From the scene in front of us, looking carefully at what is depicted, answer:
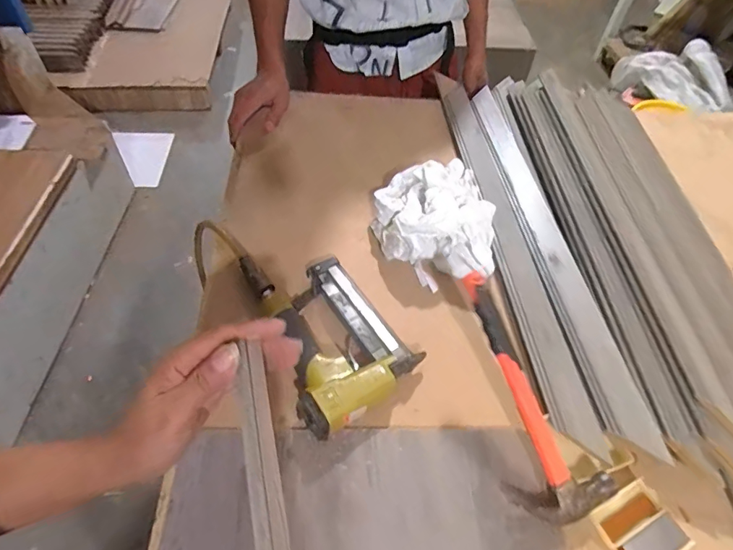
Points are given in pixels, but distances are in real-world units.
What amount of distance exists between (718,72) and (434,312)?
204.9 cm

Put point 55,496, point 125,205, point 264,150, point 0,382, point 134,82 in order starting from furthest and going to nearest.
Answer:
point 134,82, point 125,205, point 0,382, point 264,150, point 55,496

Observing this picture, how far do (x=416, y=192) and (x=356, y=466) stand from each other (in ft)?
1.189

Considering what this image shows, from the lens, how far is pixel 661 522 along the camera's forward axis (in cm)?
44.6

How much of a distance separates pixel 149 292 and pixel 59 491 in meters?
1.352

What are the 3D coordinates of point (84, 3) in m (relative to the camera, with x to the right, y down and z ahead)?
(-1.203, -1.153, 1.986)

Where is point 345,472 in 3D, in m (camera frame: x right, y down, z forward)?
(-0.021, 0.195, 0.459)

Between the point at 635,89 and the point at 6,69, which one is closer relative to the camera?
the point at 6,69

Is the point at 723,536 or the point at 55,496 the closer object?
the point at 55,496

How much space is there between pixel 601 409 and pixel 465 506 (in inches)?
7.02

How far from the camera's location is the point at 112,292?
58.64 inches

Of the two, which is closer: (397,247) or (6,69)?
(397,247)

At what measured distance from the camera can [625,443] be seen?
18.45 inches

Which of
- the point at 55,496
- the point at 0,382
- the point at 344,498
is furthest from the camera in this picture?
the point at 0,382

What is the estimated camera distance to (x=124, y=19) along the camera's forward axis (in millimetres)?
2148

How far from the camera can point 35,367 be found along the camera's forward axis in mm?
1247

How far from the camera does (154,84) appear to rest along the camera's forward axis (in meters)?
1.920

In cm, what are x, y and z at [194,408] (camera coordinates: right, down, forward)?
(-11.1, 8.6, 30.0)

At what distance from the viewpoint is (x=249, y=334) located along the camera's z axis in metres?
0.328

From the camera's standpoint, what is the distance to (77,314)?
54.95 inches

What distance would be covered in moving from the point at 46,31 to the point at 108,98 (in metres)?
0.307

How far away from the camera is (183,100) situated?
1.997 m

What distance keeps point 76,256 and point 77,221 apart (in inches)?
4.31
